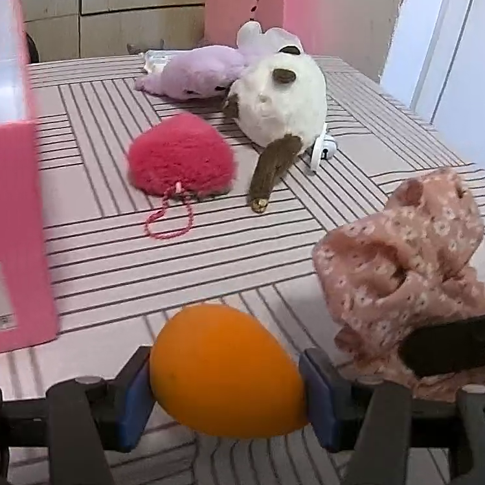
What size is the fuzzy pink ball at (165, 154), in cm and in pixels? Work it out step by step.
True size ~ 6.4 cm
Opposite edges: (127, 154), (232, 154)
Apparent size = 232 - 127 = 105 px
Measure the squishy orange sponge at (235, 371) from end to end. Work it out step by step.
True size ~ 4.3 cm
Opposite edges: (149, 371), (297, 371)
Apparent size = 297 - 149 = 148 px
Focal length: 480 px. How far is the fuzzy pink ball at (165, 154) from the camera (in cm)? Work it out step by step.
Depth = focal length * true size / apparent size = 480 * 6.4 / 105 = 29.3 cm
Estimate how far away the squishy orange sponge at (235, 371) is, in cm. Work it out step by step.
Depth = focal length * true size / apparent size = 480 * 4.3 / 148 = 13.9 cm
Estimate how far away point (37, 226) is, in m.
0.158
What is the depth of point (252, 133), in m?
0.343
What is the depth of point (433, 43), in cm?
70.0
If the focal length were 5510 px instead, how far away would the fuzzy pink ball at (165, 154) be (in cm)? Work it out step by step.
Depth = focal length * true size / apparent size = 5510 * 6.4 / 105 = 335.8 cm
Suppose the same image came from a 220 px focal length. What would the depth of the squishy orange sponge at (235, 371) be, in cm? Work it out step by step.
Depth = focal length * true size / apparent size = 220 * 4.3 / 148 = 6.4 cm
